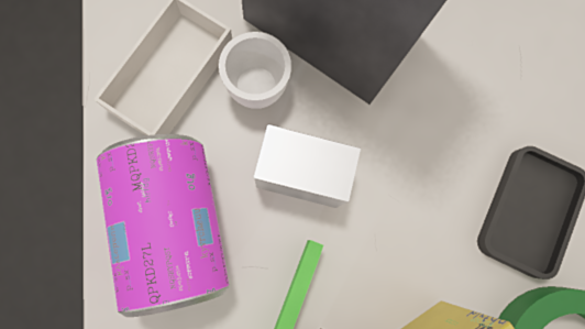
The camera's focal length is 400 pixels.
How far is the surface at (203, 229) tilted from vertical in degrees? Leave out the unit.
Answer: 35
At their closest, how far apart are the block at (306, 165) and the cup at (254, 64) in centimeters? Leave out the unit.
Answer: 2
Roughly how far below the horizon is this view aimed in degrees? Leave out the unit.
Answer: 78
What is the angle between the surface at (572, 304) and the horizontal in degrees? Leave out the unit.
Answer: 0
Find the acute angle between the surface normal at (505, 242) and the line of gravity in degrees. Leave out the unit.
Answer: 0
